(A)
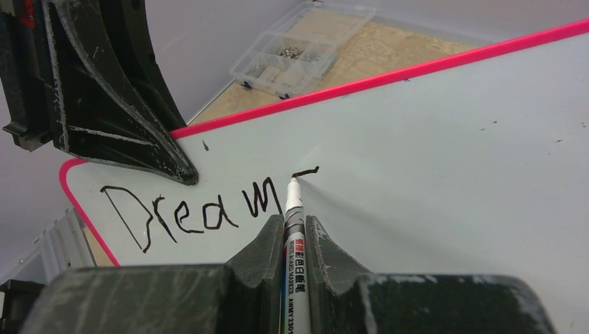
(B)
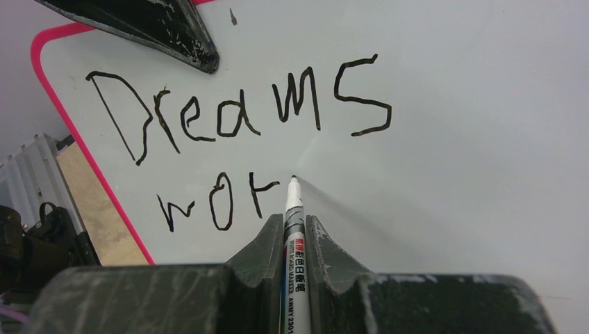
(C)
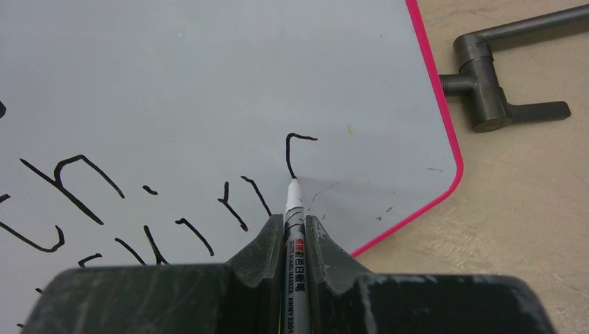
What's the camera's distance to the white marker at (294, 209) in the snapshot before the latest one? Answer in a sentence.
That's 15.3 cm.
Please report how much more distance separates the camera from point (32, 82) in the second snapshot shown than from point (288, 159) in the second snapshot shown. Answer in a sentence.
I'd say 32.1 cm.
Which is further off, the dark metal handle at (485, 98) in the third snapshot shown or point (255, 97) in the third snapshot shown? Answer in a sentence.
The dark metal handle at (485, 98) in the third snapshot shown is further away.
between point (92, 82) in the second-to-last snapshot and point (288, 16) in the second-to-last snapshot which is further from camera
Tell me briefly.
Probably point (92, 82) in the second-to-last snapshot.
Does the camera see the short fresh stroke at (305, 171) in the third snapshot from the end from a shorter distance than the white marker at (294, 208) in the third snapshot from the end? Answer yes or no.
No.
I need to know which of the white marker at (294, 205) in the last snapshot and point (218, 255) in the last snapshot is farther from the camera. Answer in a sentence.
The more distant is point (218, 255) in the last snapshot.
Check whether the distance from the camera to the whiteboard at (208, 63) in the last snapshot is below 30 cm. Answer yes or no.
Yes.
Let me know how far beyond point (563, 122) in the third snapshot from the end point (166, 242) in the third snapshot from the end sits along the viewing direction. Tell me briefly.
9.9 cm.
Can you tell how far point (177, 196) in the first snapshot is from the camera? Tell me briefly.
22.8 cm from the camera.
